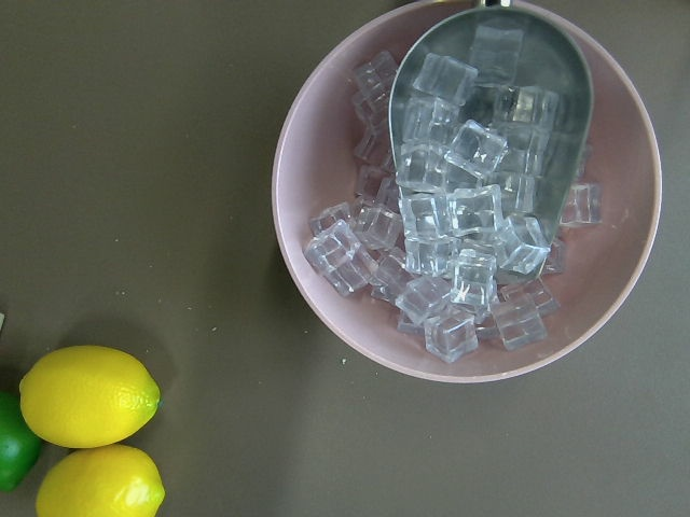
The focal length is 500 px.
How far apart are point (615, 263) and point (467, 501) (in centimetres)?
21.1

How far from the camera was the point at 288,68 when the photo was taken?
0.361 meters

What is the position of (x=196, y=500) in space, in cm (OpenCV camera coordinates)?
(-11.5, 18.8, 38.4)

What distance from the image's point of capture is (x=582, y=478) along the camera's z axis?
1.199 feet

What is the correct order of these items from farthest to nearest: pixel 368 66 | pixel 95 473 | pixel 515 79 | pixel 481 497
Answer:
pixel 481 497, pixel 95 473, pixel 368 66, pixel 515 79

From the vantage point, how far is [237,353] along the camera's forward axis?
1.232 feet

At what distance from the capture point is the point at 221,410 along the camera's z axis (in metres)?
0.379

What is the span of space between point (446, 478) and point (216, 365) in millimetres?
192

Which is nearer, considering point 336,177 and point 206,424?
point 336,177

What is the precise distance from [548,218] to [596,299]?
0.174 ft

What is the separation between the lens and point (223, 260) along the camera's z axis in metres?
0.372

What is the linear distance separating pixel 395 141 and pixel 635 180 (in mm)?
132

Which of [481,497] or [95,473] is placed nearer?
[95,473]

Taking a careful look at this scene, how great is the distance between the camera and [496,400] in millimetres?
366

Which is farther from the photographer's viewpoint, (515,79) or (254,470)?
(254,470)

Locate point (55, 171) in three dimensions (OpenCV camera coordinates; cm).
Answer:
(-21.9, -6.4, 37.6)

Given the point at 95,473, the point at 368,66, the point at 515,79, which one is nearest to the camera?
the point at 515,79

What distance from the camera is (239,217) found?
1.212 ft

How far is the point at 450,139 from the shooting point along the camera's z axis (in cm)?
27.0

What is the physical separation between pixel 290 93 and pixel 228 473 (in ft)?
0.951

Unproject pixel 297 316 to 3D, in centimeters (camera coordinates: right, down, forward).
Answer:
(-3.7, 4.4, 37.1)

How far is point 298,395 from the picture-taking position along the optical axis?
375 millimetres

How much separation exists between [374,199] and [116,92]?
21.1cm
